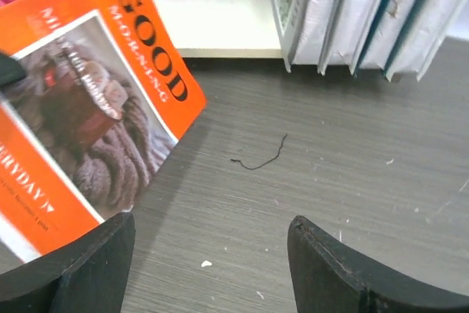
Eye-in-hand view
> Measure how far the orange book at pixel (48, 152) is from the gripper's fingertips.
Something like 164 mm.
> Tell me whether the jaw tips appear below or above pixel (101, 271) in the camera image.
In the camera image, the jaw tips are above pixel (101, 271).
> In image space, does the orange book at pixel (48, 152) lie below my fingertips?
No.
